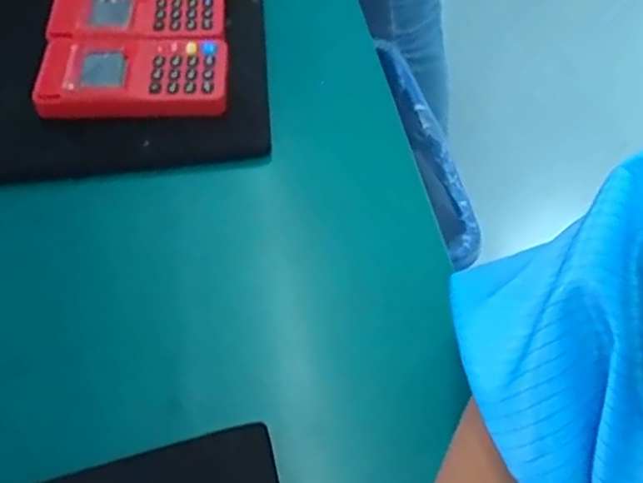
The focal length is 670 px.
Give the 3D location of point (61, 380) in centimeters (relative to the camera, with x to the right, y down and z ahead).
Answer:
(-15.5, 8.3, 39.8)

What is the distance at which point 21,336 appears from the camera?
39.7cm

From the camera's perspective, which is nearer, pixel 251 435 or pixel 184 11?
pixel 251 435

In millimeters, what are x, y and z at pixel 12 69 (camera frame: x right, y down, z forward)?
(-208, -116, 450)

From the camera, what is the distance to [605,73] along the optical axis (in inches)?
81.62

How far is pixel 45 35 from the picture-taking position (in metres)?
0.462

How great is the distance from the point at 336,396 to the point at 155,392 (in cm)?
12.9

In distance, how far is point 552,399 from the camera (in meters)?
0.231

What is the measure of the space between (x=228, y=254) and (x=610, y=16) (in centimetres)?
194.8

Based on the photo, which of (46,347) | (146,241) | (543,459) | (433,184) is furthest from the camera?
(433,184)

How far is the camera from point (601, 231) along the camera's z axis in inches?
9.09

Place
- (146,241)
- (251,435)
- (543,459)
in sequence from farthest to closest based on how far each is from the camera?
1. (146,241)
2. (251,435)
3. (543,459)

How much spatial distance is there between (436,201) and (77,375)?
35.2 cm

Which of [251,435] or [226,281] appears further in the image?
[226,281]

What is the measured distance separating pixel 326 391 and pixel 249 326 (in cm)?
7.2

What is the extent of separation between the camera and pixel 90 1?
482 mm

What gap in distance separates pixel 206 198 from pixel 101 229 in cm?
7.3

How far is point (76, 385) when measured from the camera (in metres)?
0.402

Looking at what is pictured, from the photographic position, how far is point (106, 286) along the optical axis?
43.2cm

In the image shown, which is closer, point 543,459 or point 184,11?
point 543,459

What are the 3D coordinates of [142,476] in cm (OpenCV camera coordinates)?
(-8.1, 10.7, 30.2)

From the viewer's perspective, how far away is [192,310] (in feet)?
1.489

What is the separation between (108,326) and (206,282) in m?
0.071
